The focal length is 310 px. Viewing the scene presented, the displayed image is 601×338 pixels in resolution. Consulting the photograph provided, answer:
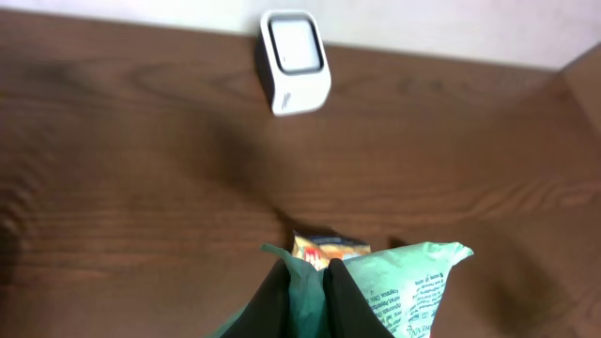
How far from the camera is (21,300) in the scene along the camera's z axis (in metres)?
0.275

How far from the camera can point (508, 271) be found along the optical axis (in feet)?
1.501

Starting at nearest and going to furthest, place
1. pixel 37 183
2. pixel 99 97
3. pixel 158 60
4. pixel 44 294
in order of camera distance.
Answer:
pixel 44 294, pixel 37 183, pixel 99 97, pixel 158 60

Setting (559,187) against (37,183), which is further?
(559,187)

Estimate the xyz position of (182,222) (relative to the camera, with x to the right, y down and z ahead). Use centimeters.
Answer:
(-13.6, 6.1, 34.5)

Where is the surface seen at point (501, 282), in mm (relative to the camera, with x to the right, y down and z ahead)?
(295, 167, 447)

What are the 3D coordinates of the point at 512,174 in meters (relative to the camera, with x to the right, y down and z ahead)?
(0.379, 0.008, 0.547)

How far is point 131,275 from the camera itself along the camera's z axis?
309 mm

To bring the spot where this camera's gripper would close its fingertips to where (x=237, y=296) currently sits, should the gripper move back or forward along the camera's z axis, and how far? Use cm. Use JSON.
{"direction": "forward", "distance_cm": 23.7}

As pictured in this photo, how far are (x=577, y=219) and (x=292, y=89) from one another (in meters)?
0.575

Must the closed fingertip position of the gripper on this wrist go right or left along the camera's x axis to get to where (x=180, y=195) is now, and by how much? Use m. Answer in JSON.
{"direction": "left", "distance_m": 0.142}

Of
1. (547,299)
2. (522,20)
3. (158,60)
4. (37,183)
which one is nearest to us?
(37,183)

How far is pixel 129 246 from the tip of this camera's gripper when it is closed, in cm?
29.2

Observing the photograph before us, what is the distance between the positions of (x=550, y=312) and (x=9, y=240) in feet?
2.263

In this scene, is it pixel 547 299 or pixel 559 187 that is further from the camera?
pixel 559 187

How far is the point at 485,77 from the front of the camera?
64.3cm

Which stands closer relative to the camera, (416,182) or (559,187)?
(416,182)

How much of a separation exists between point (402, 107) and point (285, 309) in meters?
0.510

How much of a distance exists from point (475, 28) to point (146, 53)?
570 millimetres

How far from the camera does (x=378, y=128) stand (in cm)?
49.1

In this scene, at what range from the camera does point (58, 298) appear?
0.284m

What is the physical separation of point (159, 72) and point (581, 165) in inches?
31.83

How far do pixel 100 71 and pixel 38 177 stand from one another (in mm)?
151

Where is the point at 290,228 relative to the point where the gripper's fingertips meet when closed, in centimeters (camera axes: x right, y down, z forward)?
(-1.4, 4.0, 28.6)

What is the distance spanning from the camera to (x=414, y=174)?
0.476 meters

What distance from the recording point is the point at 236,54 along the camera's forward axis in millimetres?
463

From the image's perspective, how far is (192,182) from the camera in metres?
0.366
